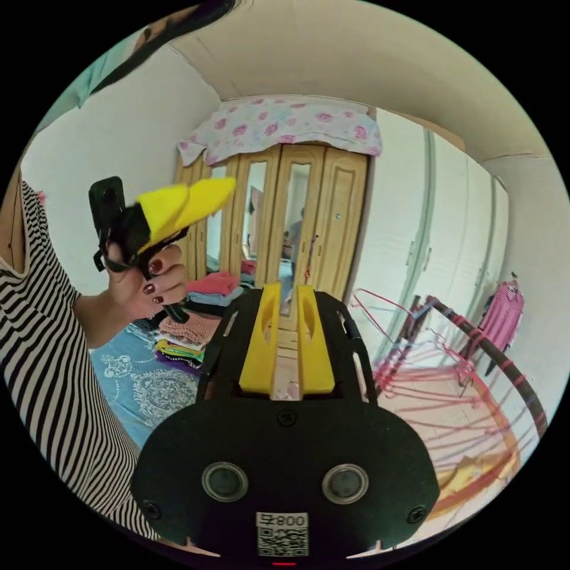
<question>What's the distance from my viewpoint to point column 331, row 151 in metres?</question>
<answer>Close to 1.3 m.</answer>
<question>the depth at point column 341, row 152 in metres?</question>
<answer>Depth: 1.3 m.</answer>
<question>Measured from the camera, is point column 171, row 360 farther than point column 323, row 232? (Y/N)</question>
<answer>N.</answer>
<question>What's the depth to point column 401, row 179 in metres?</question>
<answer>Close to 1.2 m.</answer>
